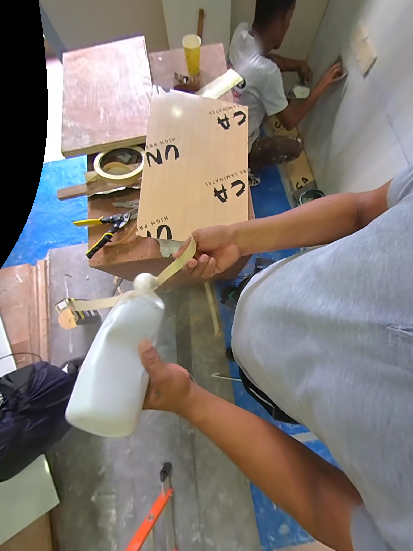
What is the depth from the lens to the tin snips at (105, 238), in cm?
67.9
